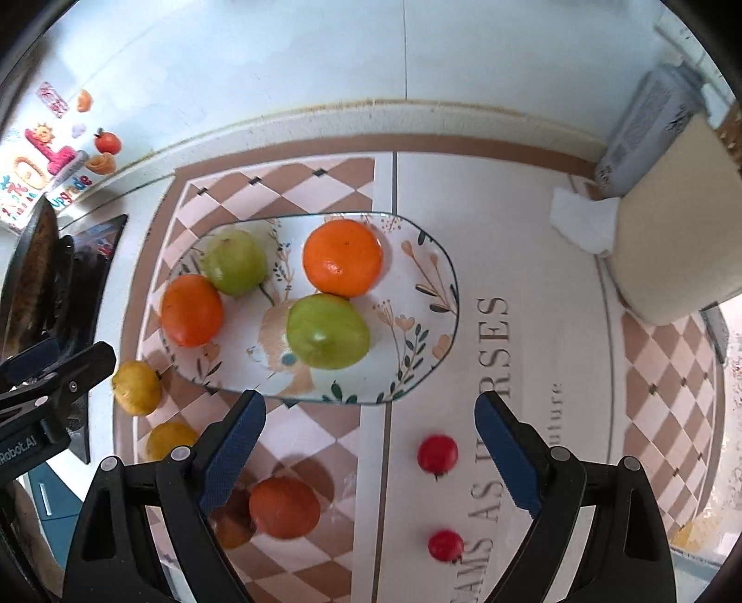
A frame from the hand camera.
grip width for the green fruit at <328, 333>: 56 mm
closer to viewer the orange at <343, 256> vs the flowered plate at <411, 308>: The orange
